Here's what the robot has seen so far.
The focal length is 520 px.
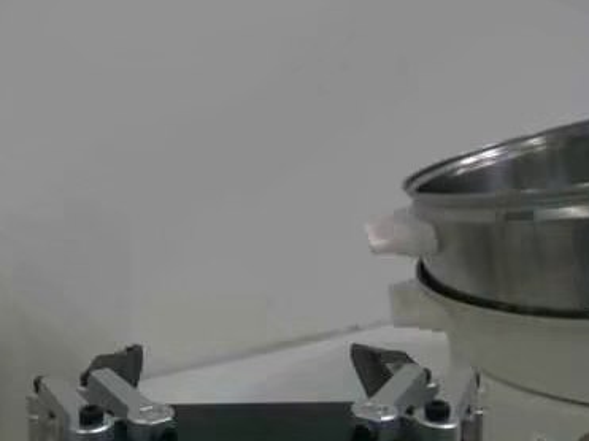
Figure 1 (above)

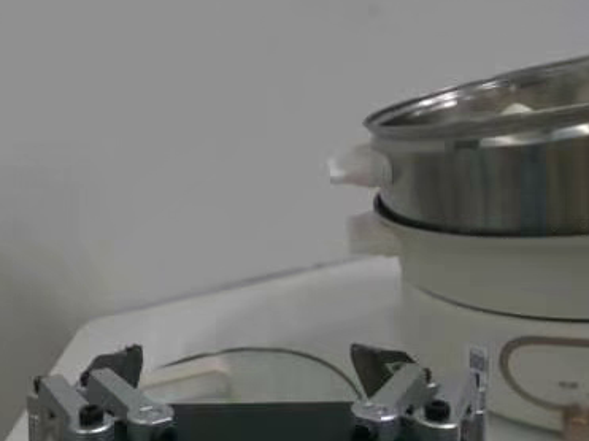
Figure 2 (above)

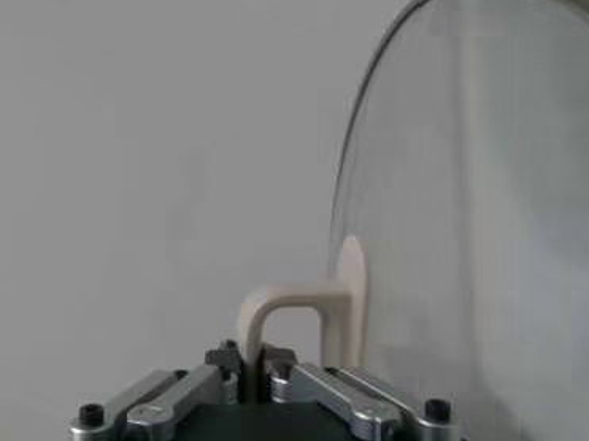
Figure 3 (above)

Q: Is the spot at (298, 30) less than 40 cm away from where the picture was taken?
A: No
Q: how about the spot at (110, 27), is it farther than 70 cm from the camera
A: No
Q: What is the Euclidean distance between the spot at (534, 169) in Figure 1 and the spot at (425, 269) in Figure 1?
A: The Euclidean distance from the spot at (534, 169) in Figure 1 to the spot at (425, 269) in Figure 1 measures 17.5 cm.
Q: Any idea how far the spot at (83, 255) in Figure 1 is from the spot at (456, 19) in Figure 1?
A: The spot at (83, 255) in Figure 1 and the spot at (456, 19) in Figure 1 are 58.1 cm apart.
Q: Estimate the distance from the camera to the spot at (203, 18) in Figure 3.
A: Relative to the camera, the spot at (203, 18) in Figure 3 sits at a depth of 52.9 cm.
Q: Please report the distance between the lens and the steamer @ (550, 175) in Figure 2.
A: The camera is separated from the steamer @ (550, 175) in Figure 2 by 31.4 cm.
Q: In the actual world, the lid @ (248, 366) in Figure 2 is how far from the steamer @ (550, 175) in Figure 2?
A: The 3D distance between the lid @ (248, 366) in Figure 2 and the steamer @ (550, 175) in Figure 2 comes to 34.2 cm.
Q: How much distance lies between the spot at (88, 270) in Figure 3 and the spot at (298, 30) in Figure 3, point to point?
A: The estimated distance from the spot at (298, 30) in Figure 3 to the spot at (88, 270) in Figure 3 is 34.8 cm.
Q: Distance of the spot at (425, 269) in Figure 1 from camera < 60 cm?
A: Yes
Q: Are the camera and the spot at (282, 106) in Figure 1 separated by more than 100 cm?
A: No
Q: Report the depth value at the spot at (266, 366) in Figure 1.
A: The spot at (266, 366) in Figure 1 has a depth from the camera of 68.5 cm.
